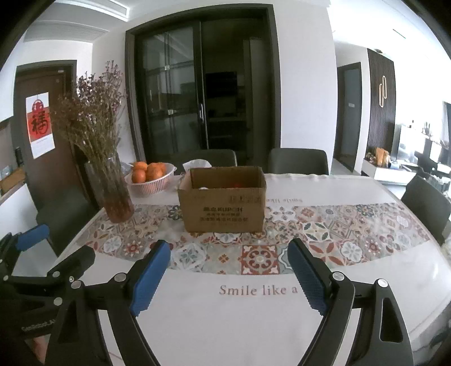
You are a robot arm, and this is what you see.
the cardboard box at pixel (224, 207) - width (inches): 9.0
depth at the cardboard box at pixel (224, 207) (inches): 18.1
